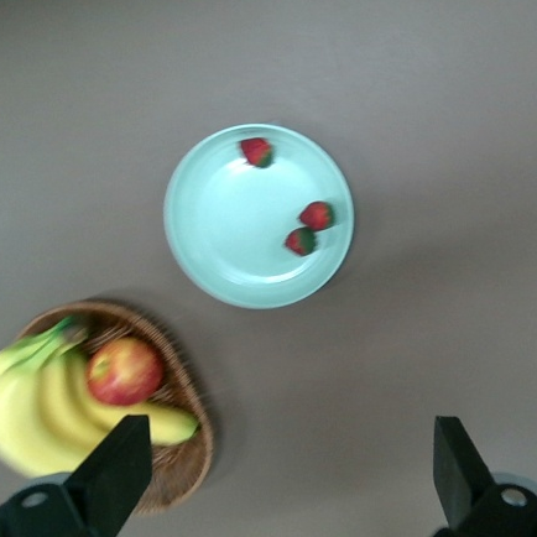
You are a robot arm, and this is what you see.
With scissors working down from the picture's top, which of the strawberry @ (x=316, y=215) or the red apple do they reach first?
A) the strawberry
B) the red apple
A
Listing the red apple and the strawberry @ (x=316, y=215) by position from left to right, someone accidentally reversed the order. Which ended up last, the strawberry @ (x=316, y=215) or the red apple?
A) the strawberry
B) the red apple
B
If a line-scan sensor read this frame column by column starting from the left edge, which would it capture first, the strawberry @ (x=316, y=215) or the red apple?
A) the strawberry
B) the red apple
B
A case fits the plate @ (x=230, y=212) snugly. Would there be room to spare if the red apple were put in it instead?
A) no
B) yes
B
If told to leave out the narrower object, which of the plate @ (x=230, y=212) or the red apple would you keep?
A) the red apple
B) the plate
B
